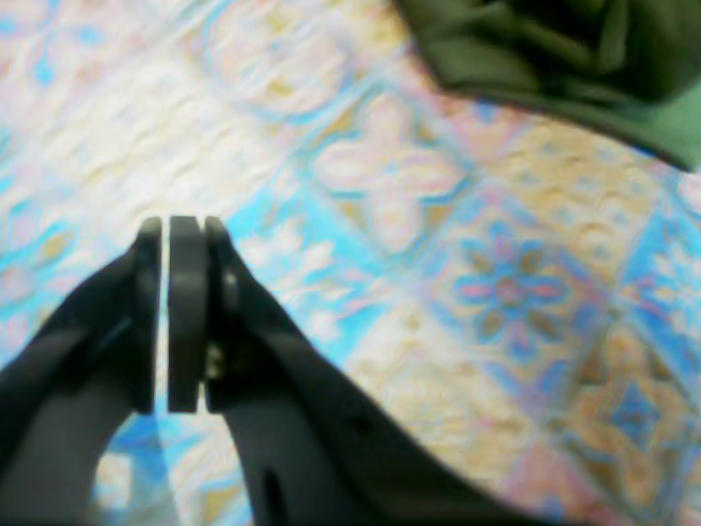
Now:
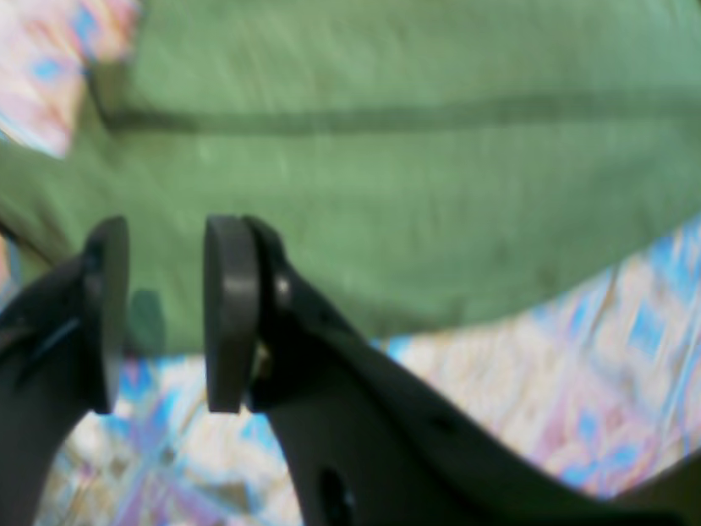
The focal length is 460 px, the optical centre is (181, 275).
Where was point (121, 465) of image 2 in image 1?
out of view
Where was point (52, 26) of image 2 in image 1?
[12, 3]
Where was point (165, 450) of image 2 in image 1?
hidden
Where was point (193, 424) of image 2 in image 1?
hidden
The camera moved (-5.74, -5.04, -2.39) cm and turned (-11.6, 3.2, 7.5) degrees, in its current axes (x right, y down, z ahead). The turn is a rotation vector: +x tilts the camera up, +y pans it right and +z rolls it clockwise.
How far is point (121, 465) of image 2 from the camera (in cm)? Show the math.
Match in image 1: out of view, so can't triangulate
Estimated depth ≈ 21.1 cm
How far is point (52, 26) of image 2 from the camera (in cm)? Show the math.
Match in image 1: (12, 3)
Lens distortion: small
Corrected for the turn = (12, 3) rotated by (11.6, -3.2, -7.5) degrees = (-95, -119)
Shift in x = -95 - 52 = -147 px
Pixels from centre = -95 - 181 = -276 px
Depth = (focal length * move right - pixels from centre * move ahead) / shift = (460 * (-5.74) - (-276) * (-2.39)) / (-147) = (-2640.4 - 659.64) / (-147) = -3300.04 / (-147) = 22.4 cm
